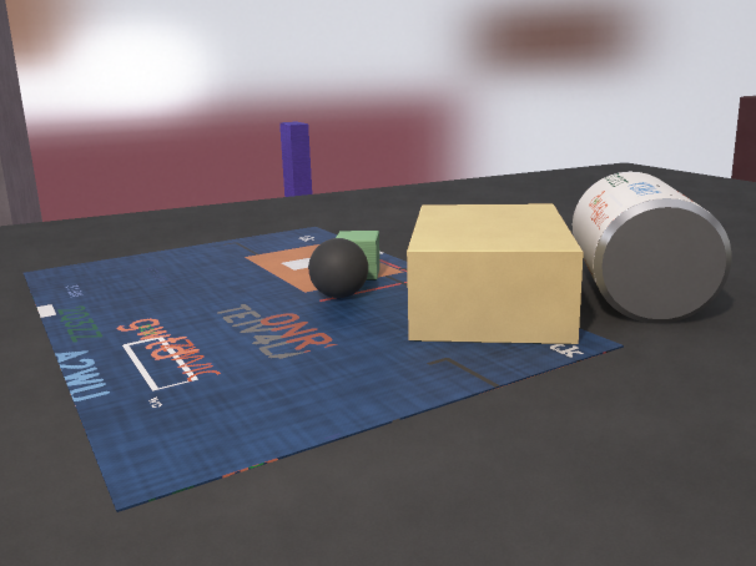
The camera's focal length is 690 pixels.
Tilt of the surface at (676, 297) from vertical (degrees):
0
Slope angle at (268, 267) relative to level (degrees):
0
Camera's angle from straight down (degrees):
73
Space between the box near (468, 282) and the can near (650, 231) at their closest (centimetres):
1.3
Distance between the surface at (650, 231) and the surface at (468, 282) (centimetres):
10.8
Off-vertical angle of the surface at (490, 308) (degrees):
0
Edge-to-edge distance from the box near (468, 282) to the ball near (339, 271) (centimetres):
3.3
